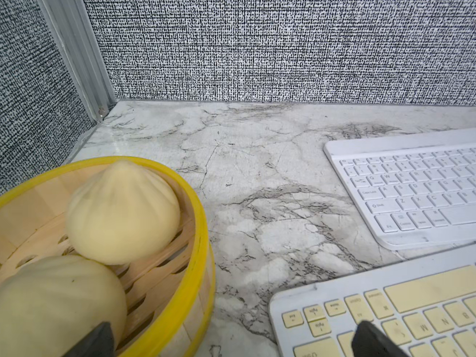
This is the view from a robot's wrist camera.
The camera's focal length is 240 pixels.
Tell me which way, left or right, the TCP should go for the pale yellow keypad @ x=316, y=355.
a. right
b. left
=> a. right
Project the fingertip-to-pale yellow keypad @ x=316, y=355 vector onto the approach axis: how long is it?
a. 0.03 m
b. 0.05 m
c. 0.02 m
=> a. 0.03 m
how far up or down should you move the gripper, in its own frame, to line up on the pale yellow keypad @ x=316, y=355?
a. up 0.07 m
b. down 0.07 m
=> b. down 0.07 m
